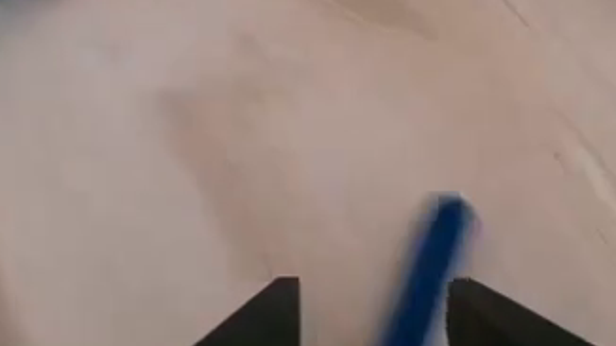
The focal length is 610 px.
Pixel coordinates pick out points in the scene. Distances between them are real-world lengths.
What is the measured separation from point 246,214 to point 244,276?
0.048ft

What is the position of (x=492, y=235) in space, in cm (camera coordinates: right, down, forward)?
(4.4, 1.5, 14.5)

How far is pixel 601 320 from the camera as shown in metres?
0.140

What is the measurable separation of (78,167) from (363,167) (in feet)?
0.216

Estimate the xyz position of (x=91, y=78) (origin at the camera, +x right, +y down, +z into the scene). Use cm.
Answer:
(-5.2, -2.2, 14.9)

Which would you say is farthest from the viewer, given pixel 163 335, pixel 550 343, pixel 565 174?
pixel 565 174

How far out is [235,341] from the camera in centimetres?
7.9

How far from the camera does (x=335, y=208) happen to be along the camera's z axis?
5.63 inches

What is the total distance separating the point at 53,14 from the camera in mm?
155

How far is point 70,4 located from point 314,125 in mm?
69

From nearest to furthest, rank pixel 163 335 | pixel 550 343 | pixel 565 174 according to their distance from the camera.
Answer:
pixel 550 343
pixel 163 335
pixel 565 174

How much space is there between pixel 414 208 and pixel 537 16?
0.239ft

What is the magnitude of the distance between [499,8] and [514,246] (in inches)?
2.79

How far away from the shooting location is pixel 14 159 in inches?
5.44

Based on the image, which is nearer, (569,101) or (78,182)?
(78,182)

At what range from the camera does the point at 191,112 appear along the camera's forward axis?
149 millimetres

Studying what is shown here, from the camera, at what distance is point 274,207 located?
0.464 ft

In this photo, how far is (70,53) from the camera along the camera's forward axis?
15.1 centimetres

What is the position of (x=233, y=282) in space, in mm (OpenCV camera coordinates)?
(-16, 24, 133)

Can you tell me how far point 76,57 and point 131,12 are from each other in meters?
0.019

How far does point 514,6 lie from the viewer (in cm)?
17.5

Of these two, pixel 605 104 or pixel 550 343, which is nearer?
pixel 550 343

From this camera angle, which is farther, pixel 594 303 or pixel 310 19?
pixel 310 19
